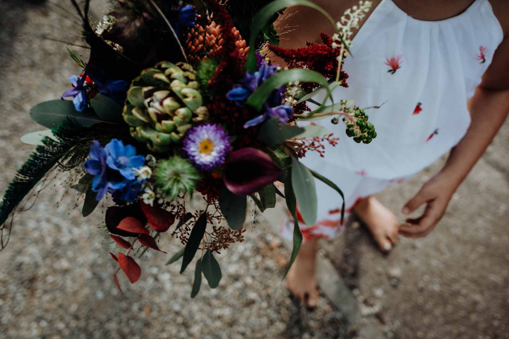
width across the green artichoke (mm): 77
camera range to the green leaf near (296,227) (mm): 421
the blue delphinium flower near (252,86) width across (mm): 44
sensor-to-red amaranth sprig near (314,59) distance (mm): 381
